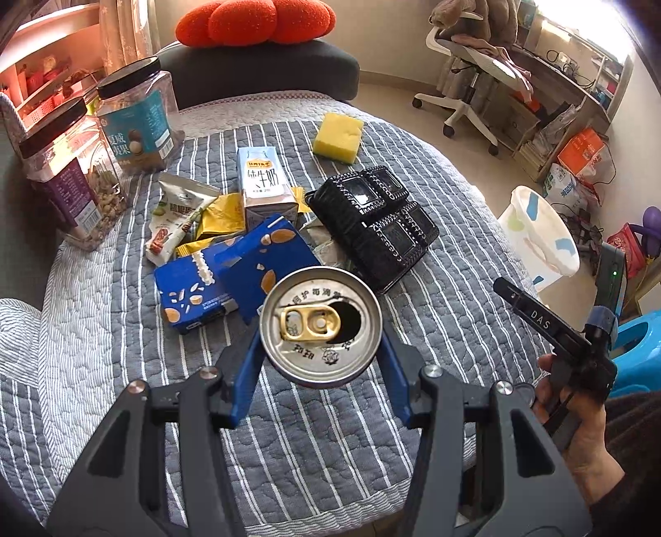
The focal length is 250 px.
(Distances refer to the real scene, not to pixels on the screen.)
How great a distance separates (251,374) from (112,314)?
0.674 feet

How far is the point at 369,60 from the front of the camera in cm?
115.1

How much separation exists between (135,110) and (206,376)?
12.00 inches

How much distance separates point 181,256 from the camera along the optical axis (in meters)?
0.206

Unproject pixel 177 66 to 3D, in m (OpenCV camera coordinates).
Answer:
(-0.282, -0.387, 0.333)

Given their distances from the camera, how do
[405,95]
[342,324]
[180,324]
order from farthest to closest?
[405,95] → [180,324] → [342,324]

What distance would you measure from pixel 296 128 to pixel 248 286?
0.912 feet

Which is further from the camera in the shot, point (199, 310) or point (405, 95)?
point (405, 95)

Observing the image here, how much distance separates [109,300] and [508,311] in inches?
17.37

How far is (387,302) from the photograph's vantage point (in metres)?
0.229

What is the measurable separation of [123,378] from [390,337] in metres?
0.220

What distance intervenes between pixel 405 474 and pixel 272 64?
63.4 cm

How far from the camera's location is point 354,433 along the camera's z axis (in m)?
0.167

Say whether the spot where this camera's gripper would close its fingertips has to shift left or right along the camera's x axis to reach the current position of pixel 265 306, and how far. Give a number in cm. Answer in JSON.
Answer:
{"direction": "left", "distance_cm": 2.2}

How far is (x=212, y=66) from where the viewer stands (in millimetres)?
354

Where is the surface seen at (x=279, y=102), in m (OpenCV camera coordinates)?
(-0.078, -0.303, 0.413)

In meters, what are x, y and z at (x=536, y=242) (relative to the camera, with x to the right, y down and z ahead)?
(0.317, -0.029, 0.276)

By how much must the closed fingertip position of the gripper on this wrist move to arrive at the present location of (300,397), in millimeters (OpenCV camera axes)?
(-15, 70, 48)

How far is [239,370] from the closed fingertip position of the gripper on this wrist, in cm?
6.1

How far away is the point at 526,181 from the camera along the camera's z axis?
96.8 centimetres

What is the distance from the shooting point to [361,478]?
0.145m

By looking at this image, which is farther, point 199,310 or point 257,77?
point 257,77

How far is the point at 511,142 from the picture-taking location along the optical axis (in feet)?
3.913

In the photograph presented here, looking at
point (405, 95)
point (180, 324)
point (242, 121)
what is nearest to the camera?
point (180, 324)

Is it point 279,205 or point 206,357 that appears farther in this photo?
point 279,205

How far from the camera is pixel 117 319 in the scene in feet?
0.605

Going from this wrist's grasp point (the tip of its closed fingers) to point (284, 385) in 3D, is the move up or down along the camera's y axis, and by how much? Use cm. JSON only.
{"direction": "down", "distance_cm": 6.1}
